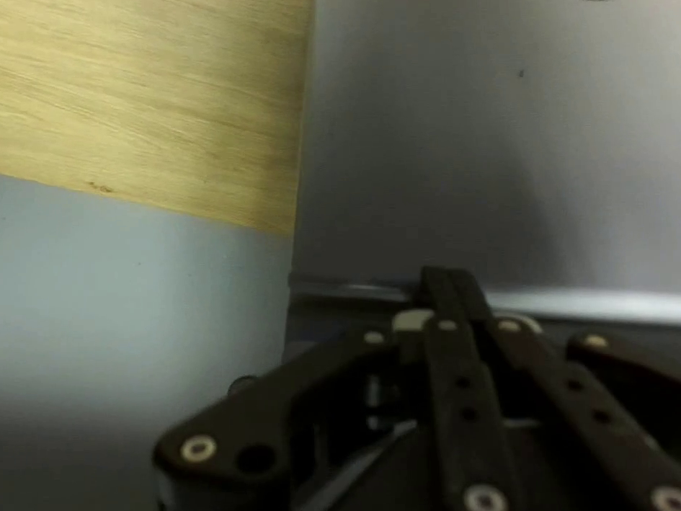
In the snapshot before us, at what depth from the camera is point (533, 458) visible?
0.088 m

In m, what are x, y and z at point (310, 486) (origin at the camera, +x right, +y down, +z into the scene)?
(-0.006, 0.045, 0.102)

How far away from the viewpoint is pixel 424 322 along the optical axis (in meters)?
0.132

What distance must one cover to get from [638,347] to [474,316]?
0.121ft

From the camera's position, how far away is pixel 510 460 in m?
0.076

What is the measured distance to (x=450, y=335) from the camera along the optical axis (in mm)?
123

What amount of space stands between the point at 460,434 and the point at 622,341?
0.057 meters

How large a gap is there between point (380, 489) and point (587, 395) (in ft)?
0.137

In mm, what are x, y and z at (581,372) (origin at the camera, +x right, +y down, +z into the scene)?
(46, 23, 102)

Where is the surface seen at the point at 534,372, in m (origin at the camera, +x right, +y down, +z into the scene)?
(0.037, 0.023, 0.102)

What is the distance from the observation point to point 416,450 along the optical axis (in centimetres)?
8.9

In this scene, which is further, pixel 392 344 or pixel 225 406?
pixel 392 344

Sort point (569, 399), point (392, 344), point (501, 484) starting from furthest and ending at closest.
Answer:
point (392, 344)
point (569, 399)
point (501, 484)

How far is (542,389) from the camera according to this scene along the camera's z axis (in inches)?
3.81

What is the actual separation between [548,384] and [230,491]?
0.059 meters

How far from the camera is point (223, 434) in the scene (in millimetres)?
89

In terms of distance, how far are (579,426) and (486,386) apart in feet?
0.054

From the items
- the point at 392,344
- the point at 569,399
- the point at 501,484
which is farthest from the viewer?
the point at 392,344

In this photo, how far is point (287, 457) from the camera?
0.285ft

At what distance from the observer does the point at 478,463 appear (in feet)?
0.245

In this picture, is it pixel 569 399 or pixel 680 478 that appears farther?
pixel 569 399
